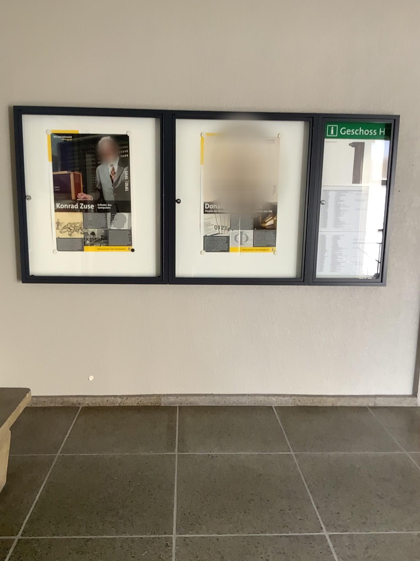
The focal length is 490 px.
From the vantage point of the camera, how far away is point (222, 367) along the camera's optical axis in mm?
3454

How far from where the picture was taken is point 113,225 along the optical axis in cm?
324

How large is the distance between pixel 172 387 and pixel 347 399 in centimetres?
127

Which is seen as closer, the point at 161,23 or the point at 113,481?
the point at 113,481

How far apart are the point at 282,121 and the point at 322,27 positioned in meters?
0.62

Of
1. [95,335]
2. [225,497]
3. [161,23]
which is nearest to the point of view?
[225,497]

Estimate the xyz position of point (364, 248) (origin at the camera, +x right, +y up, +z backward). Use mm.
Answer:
(1059, 218, -3354)

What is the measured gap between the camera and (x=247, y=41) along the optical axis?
10.1ft

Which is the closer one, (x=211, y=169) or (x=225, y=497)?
(x=225, y=497)

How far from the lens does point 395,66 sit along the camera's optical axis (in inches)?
124

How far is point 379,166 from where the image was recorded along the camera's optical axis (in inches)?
128

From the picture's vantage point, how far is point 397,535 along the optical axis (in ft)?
7.05

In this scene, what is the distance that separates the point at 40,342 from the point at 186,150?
1.63 m

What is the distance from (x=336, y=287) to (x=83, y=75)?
85.5 inches

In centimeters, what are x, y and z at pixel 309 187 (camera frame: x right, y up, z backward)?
(66, 62, -326)

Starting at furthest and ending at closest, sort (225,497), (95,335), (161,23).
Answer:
(95,335), (161,23), (225,497)

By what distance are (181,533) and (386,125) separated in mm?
2702

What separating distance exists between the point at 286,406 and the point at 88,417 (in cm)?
137

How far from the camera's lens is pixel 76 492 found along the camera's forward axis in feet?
7.91

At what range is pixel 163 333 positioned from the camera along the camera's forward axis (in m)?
3.39

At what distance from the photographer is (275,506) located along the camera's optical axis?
2335mm

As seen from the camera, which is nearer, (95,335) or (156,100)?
(156,100)

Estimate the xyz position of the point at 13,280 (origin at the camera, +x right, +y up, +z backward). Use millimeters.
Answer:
(-1323, -1, -3265)
